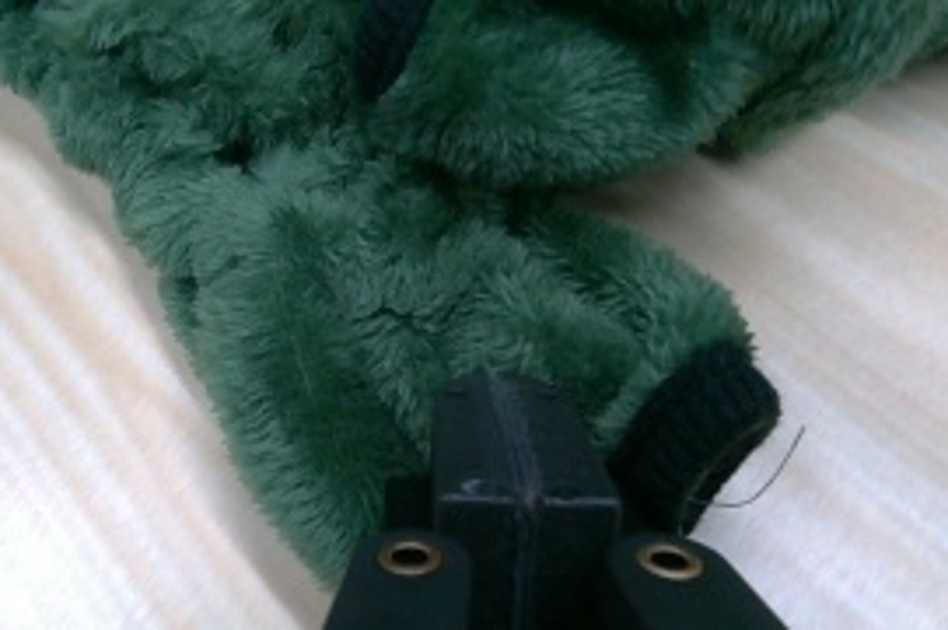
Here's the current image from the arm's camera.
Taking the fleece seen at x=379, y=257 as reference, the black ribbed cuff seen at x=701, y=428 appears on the right side in the photo.
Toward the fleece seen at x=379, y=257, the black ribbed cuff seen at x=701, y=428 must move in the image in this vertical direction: up.
